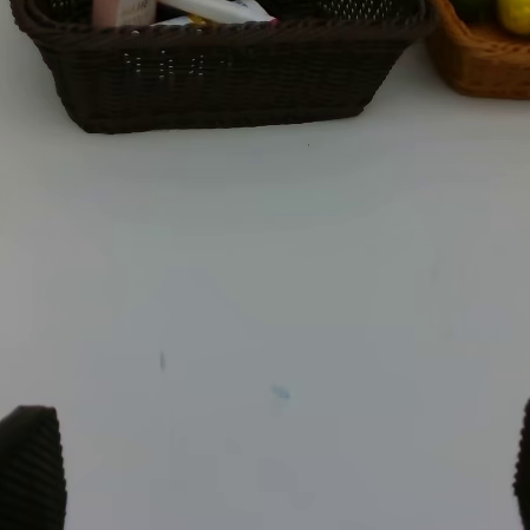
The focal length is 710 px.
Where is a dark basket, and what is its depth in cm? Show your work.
Pixel: (217, 76)
Opposite edges: (38, 48), (405, 48)
Size in the image = 405 - 38 = 367 px
True size ≈ 25.6 cm
Depth = focal length × true size / size in the image = 710 × 25.6 / 367 = 49.5 cm
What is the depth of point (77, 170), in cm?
50.7
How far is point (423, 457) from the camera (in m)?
0.412
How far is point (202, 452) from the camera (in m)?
0.390
